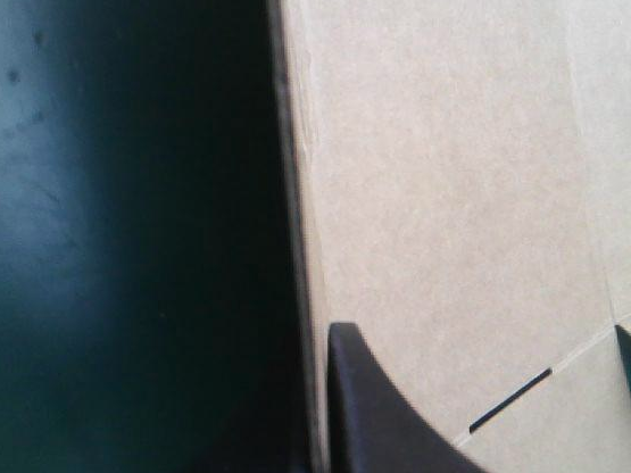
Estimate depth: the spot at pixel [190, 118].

It's roughly 7.6 in from the lens.

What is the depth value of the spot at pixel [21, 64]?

Looks like 6.7 in.

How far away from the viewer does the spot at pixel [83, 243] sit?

7.0 in or so.

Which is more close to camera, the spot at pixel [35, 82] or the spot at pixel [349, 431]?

Closer: the spot at pixel [349, 431]

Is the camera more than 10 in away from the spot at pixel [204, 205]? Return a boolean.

false

